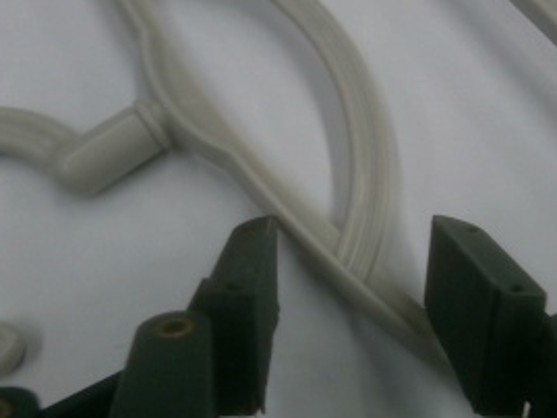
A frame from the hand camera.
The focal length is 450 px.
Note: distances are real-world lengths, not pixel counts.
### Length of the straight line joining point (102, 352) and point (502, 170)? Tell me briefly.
Roughly 11.3 cm.

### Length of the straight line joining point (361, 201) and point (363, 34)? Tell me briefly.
Roughly 6.7 cm.

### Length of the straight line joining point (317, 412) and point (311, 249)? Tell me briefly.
Roughly 4.0 cm.

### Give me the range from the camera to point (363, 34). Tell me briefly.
13.9 cm or so.

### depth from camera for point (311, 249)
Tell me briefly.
About 9.5 cm from the camera.

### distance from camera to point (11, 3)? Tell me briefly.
That's 13.8 cm.

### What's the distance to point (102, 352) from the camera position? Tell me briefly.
The camera is 9.2 cm from point (102, 352).

